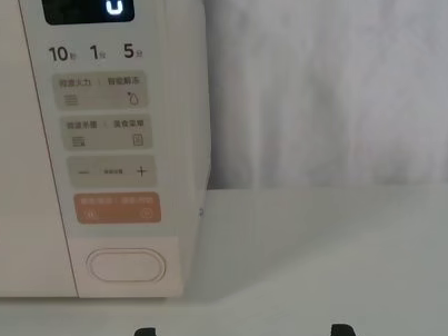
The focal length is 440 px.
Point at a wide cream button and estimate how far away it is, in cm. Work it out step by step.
Position in the image: (126, 266)
Edges: (87, 265), (165, 265)
Size in the image = 165 − 87 = 78 px
True size ≈ 5.6 cm
Depth = focal length × true size / size in the image = 440 × 5.6 / 78 = 31.6 cm
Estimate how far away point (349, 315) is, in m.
0.324
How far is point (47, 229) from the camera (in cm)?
30.4
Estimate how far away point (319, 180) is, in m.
0.619
